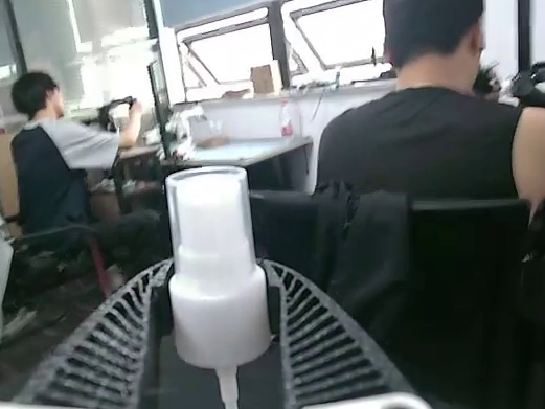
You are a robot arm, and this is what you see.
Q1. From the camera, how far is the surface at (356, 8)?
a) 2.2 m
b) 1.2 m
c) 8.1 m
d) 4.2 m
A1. a

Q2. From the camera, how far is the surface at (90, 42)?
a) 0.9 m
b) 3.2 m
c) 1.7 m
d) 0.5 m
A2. b

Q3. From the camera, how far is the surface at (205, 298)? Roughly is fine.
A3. 0.1 m

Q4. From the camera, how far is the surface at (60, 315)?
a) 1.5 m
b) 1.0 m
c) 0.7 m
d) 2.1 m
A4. d

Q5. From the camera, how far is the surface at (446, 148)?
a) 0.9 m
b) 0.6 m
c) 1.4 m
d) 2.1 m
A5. b

